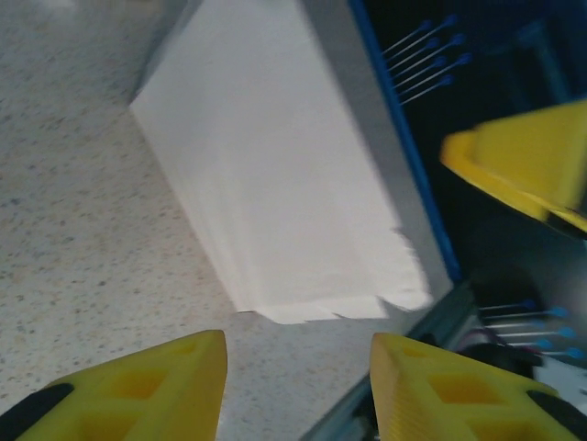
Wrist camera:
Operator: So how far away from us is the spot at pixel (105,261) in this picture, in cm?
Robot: Roughly 25.2 cm from the viewpoint.
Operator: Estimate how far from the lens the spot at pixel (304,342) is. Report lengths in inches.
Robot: Maybe 14.1 in.
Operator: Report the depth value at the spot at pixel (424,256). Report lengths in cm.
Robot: Maybe 58.7 cm.
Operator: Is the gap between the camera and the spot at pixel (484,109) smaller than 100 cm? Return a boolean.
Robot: True
